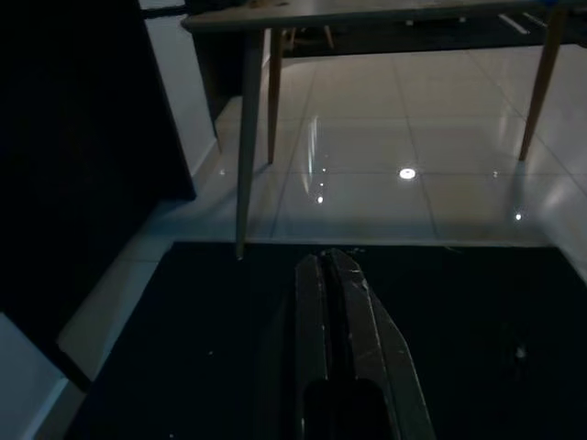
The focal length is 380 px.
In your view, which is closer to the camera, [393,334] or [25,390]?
[393,334]

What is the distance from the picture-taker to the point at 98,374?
93.1 cm

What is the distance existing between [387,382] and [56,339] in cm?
118.4

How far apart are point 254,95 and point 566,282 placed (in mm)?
979

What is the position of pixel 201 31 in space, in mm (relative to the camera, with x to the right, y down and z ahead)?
(-204, -394, 793)

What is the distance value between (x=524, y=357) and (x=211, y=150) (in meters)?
1.327

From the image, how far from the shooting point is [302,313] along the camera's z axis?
7.4 cm

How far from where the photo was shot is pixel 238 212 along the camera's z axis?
1.122m

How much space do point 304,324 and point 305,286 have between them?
0.043ft

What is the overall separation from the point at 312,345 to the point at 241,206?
1.054 metres

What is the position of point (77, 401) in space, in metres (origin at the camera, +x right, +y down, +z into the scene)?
(-0.513, 0.427, 0.873)

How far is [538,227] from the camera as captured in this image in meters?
1.221

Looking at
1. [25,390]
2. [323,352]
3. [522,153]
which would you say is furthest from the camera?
[522,153]

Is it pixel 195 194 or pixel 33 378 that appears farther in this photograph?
pixel 195 194

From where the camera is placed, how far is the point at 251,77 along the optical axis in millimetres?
921

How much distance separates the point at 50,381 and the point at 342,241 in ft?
2.791

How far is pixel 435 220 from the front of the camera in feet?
4.239

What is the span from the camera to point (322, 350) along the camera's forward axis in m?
0.066

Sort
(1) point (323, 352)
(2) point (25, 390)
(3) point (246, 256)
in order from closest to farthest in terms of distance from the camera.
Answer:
(1) point (323, 352), (2) point (25, 390), (3) point (246, 256)

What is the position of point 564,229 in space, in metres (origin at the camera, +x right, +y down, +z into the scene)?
(0.849, 0.036, 1.204)

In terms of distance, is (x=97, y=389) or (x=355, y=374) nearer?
(x=355, y=374)

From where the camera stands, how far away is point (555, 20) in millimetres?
1134

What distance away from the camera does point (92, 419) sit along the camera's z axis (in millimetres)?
853
